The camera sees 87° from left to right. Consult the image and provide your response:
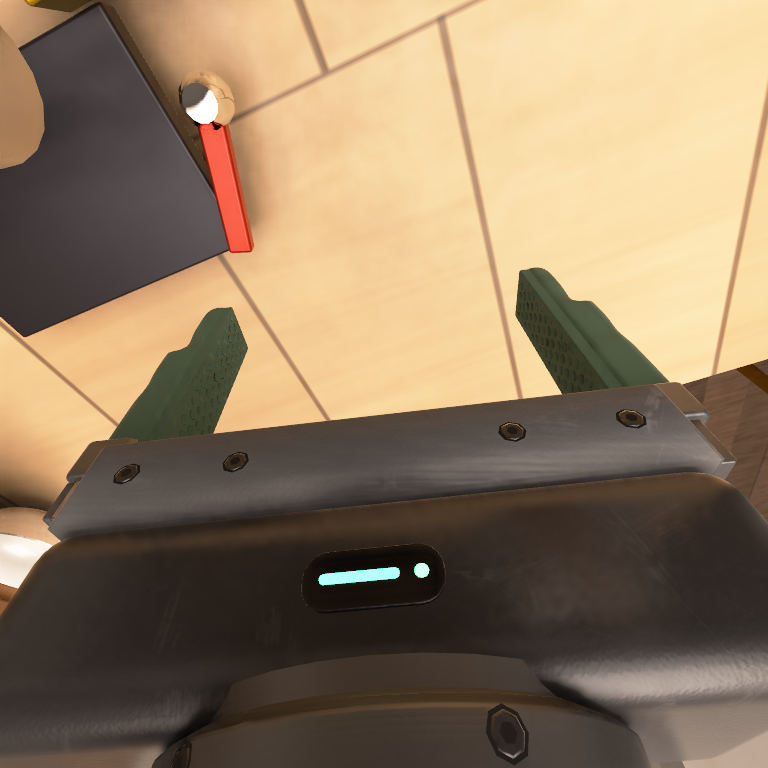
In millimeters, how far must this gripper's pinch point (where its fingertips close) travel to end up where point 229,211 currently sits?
127

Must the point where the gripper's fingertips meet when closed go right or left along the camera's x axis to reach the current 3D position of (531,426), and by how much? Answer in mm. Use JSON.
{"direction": "right", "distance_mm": 29}

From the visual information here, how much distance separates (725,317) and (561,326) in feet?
1.091

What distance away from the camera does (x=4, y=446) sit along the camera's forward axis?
1.252 ft

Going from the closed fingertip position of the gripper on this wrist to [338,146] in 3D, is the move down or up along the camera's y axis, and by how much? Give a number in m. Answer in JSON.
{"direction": "up", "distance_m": 0.116}

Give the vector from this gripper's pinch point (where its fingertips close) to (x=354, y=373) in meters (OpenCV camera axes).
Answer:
(-0.023, 0.020, 0.195)

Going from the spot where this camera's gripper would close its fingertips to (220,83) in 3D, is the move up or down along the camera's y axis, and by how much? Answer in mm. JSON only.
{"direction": "up", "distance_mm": 114}

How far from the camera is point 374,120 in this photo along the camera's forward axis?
24.0 cm

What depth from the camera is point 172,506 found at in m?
0.068

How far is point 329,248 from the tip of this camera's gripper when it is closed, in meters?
0.145

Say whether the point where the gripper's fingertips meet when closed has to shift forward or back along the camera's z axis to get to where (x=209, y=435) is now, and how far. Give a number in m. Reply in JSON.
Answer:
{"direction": "back", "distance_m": 0.081}

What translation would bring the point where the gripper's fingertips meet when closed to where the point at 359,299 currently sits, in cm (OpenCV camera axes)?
(-1.6, -3.6, 15.0)

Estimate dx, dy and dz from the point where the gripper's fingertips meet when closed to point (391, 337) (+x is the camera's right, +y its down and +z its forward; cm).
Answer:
(0.9, -0.9, 17.4)

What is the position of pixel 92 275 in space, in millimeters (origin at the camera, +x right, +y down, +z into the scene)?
(-189, -70, 261)

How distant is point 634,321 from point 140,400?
367mm

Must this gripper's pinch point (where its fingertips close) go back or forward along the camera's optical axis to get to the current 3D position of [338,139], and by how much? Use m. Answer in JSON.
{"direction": "forward", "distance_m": 0.083}

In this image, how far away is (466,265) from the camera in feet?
0.985

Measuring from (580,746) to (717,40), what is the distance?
34.1cm

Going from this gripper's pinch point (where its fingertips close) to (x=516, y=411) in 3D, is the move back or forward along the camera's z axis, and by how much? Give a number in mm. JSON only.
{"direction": "back", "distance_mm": 86}

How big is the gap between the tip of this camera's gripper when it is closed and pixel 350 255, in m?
0.145
